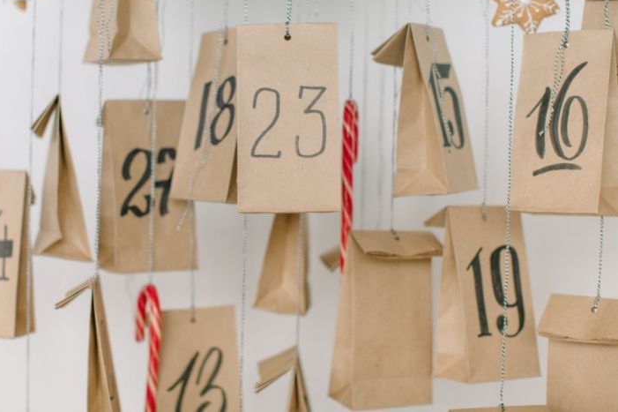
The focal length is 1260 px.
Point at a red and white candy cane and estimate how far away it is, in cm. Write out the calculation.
Position in the image: (348, 173)
Edge pixels: (341, 270), (350, 99)
Span in the image = √((350 - 341)² + (270 - 99)²) = 171 px
Real span ≈ 17.6 cm
Depth = focal length × real span / span in the image = 1260 × 17.6 / 171 = 129.7 cm
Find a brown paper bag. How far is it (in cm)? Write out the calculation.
Position in the image: (287, 119)
Edge pixels: (289, 211), (291, 26)
Span in the image = √((291 - 289)² + (211 - 26)²) = 185 px
Real span ≈ 14.8 cm
Depth = focal length × real span / span in the image = 1260 × 14.8 / 185 = 100.8 cm
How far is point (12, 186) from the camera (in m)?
1.21
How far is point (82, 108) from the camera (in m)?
1.51
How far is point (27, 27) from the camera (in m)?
1.49
